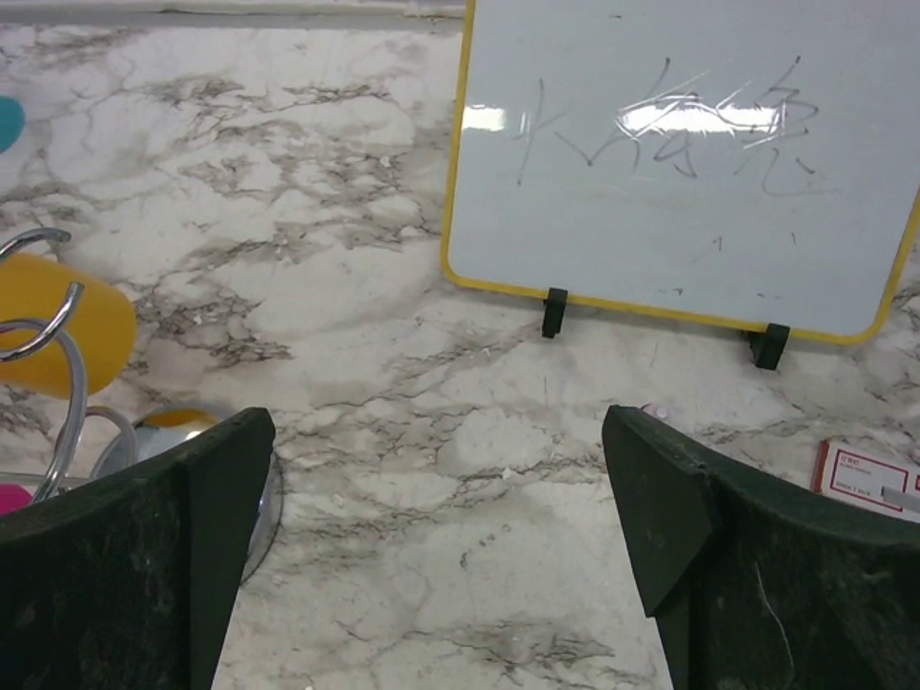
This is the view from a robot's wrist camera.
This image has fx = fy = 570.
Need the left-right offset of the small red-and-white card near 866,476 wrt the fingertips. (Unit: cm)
Right 26.6 cm.
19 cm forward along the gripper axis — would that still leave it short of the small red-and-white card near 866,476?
No.
